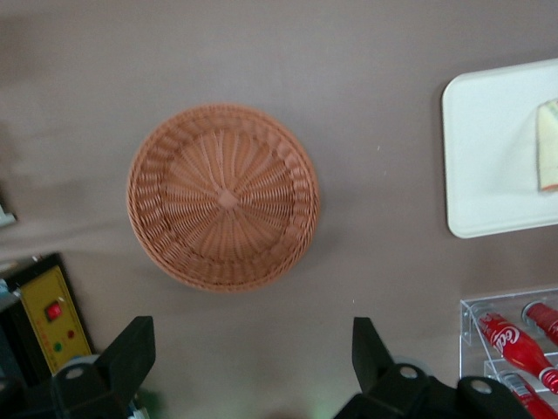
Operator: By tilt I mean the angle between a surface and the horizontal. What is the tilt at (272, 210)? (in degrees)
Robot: 1°
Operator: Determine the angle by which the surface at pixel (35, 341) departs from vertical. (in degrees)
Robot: 8°
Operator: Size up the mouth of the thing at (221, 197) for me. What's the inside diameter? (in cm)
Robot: 27.4 cm
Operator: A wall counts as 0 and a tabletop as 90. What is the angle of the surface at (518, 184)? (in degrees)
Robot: 90°
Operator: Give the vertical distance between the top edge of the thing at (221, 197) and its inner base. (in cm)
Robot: 4.1 cm
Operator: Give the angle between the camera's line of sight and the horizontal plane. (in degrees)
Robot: 77°
